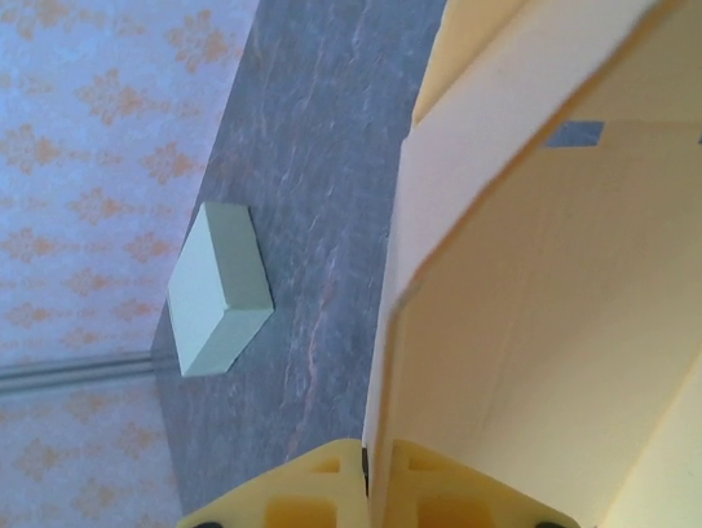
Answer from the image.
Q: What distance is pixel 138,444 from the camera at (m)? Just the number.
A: 0.783
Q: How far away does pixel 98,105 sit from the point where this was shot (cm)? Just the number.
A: 46.7
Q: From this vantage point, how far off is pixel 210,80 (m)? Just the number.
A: 0.483
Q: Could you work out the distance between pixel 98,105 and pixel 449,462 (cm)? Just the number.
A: 49.0
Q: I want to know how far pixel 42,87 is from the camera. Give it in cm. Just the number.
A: 43.8
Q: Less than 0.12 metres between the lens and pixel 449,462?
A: Yes
